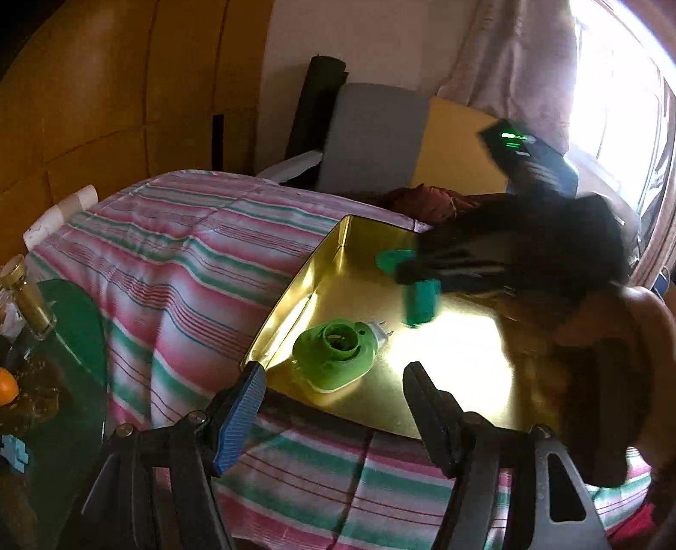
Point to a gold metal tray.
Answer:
[297,299]

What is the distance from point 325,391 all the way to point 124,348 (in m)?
0.204

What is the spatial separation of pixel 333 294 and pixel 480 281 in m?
0.167

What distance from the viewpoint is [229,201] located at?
0.490 metres

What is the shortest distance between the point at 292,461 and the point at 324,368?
7.4 centimetres

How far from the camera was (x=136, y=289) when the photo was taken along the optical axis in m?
0.262

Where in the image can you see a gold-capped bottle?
[27,299]

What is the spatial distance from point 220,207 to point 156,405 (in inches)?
15.51

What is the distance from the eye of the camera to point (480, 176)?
34.64 inches

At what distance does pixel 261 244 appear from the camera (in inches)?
14.81

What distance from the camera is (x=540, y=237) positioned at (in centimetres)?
9.4

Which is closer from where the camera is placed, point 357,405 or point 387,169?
point 357,405

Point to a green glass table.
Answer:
[78, 338]

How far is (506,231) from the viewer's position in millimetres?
103

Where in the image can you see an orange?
[5,387]

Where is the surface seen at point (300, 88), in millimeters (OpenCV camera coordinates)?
(-187, -986, 1123)

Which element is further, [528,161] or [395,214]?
[395,214]

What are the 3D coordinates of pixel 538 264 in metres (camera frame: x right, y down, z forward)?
(0.090, -0.007, 0.094)

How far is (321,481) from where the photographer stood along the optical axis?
0.142m

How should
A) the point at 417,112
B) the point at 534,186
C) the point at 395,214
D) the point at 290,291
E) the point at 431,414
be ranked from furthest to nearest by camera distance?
the point at 417,112 → the point at 395,214 → the point at 290,291 → the point at 534,186 → the point at 431,414

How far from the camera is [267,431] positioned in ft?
0.547
